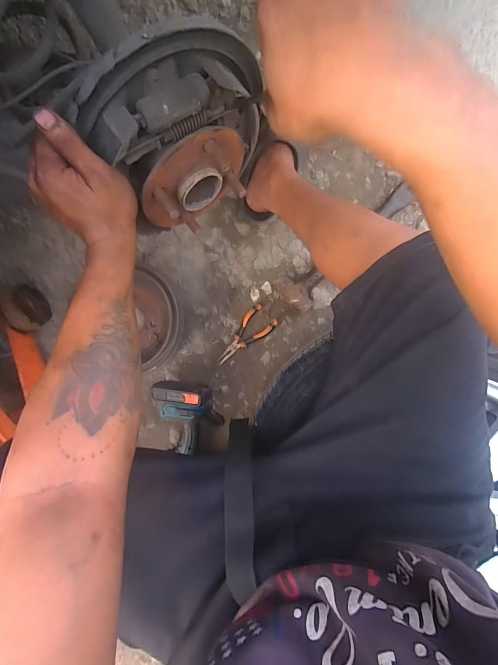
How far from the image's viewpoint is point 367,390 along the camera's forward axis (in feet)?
1.200

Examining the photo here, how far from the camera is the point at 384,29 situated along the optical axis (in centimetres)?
14.7

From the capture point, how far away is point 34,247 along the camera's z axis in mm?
737

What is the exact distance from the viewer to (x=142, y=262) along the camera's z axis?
27.95 inches

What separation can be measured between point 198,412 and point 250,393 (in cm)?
12.1

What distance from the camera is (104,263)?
298 mm

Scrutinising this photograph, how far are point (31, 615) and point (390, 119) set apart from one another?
308mm

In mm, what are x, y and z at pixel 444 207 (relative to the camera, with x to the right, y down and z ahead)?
(98, -63, 163)

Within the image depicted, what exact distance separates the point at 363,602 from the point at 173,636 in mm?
235

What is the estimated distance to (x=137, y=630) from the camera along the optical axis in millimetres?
322

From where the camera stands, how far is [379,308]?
0.361 meters

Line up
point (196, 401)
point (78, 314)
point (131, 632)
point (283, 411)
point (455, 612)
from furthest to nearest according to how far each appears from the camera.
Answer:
point (196, 401) > point (283, 411) > point (131, 632) > point (78, 314) > point (455, 612)

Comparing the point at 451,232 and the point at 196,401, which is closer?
the point at 451,232

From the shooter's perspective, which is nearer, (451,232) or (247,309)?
(451,232)

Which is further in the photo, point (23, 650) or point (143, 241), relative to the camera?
point (143, 241)

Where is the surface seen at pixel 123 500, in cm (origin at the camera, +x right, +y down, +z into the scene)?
(-9.5, 12.7, 24.5)

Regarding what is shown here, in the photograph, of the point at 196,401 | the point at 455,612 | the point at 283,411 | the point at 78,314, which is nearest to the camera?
the point at 455,612

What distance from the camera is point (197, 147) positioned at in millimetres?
316

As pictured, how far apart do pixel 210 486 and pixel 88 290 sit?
242 millimetres

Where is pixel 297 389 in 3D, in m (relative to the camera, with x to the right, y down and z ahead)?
(0.074, 0.087, 0.495)

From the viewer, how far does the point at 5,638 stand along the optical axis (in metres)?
0.165

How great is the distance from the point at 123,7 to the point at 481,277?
94.3 centimetres

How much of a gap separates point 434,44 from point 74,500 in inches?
12.51
